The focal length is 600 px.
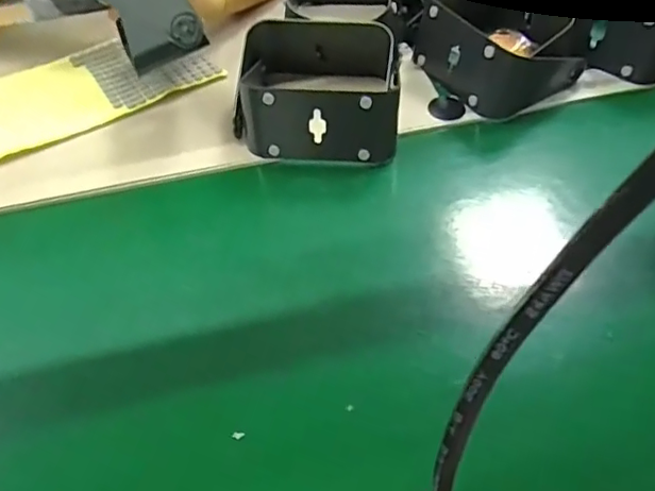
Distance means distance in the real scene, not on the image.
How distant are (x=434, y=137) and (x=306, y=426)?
0.34 metres

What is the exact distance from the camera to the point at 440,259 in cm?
51.0

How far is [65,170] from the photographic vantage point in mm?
594

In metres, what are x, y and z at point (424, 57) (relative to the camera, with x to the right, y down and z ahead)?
(0.108, -0.207, 0.666)

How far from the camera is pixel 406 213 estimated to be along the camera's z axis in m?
0.56

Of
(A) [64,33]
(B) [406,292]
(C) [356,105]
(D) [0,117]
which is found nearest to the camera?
(B) [406,292]

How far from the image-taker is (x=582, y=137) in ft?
1.99

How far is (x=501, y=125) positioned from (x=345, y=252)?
236 millimetres

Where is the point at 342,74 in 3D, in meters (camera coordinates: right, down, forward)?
(0.017, -0.191, 0.675)

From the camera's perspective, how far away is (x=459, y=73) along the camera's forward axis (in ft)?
2.05

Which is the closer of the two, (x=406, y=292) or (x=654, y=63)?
(x=406, y=292)

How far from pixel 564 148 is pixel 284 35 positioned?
30.8cm

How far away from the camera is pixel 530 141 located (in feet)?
2.02

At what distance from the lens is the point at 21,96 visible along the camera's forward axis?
68.0cm

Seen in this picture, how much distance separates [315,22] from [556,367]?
0.42 metres

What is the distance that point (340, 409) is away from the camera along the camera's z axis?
429mm

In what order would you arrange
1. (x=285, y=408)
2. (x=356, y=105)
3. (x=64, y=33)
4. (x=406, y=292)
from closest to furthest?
(x=285, y=408) → (x=406, y=292) → (x=356, y=105) → (x=64, y=33)

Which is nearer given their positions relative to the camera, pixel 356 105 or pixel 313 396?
pixel 313 396

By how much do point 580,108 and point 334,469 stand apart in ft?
1.47

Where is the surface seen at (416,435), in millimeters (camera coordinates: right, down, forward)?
(62, 132, 420)

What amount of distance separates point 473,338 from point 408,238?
0.12 m

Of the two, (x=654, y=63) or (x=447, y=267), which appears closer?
(x=447, y=267)

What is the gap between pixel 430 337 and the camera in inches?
18.09
